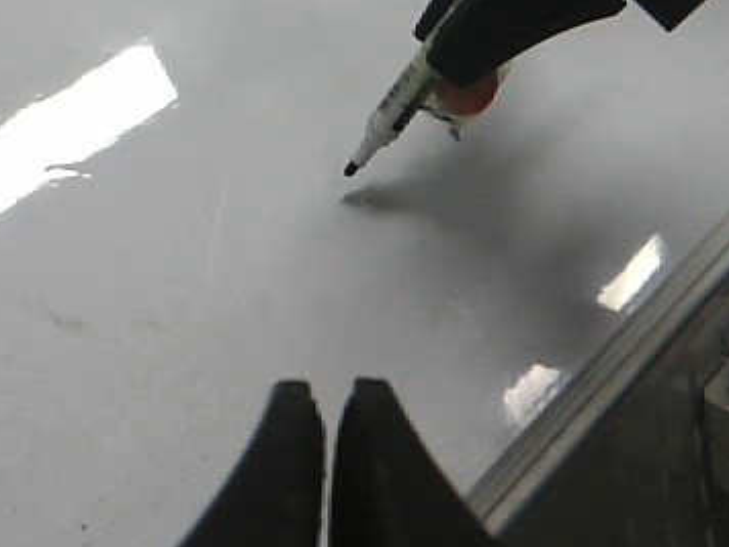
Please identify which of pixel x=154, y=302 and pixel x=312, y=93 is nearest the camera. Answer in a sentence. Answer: Pixel x=154, y=302 and pixel x=312, y=93 differ in depth, and the closer of them is pixel x=154, y=302.
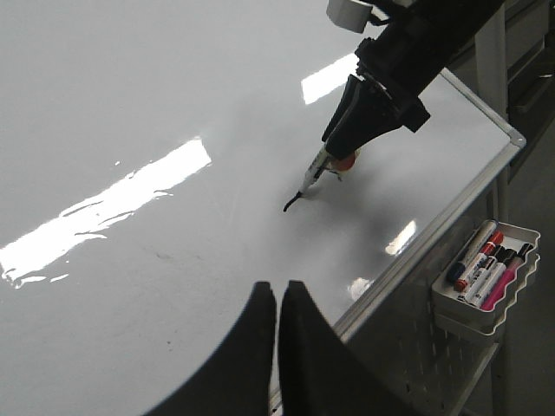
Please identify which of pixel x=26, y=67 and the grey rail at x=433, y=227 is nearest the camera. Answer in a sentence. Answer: Pixel x=26, y=67 and the grey rail at x=433, y=227 differ in depth, and the closer of them is pixel x=26, y=67.
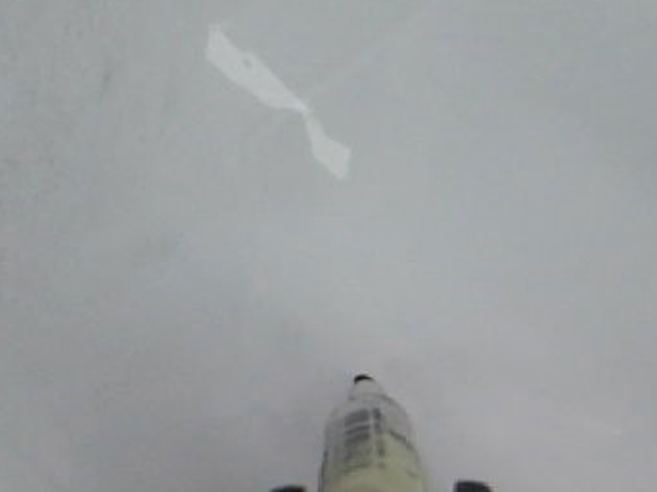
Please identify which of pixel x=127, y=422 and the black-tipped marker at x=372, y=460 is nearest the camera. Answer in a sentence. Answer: Pixel x=127, y=422 and the black-tipped marker at x=372, y=460 differ in depth, and the closer of them is the black-tipped marker at x=372, y=460.
